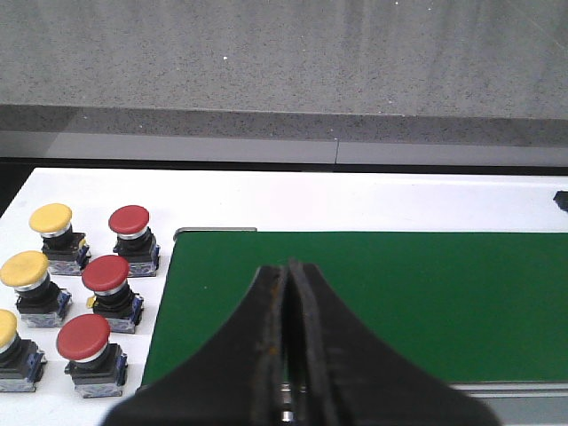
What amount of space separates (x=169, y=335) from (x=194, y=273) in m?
0.06

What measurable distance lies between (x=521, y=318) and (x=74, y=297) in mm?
413

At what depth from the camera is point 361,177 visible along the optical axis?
602 mm

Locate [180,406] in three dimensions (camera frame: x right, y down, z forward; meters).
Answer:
(-0.013, 0.026, 0.055)

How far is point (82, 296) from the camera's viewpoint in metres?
0.45

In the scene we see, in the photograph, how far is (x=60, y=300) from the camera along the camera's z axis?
1.356ft

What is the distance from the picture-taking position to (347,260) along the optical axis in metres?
0.40

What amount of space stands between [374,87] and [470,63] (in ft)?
0.59

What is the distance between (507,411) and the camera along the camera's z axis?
1.114 feet

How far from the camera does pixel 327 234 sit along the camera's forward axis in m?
0.42

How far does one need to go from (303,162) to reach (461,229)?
221 mm

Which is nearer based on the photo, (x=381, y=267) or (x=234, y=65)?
(x=381, y=267)

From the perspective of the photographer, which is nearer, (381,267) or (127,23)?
(381,267)

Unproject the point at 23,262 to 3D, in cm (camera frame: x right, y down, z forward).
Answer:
(-22.7, 5.8, 38.4)

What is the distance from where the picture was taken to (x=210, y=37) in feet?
2.35

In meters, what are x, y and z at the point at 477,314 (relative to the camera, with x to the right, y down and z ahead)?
(0.156, 0.097, 0.359)

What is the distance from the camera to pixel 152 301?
0.45m

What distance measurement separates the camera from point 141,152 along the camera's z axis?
1.959 ft

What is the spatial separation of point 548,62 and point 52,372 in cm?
76.6

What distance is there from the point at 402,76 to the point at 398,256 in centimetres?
32.3

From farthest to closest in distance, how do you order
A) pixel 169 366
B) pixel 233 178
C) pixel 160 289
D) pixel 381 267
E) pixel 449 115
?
pixel 233 178 > pixel 449 115 > pixel 160 289 > pixel 381 267 > pixel 169 366

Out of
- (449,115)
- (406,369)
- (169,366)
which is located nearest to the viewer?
(406,369)
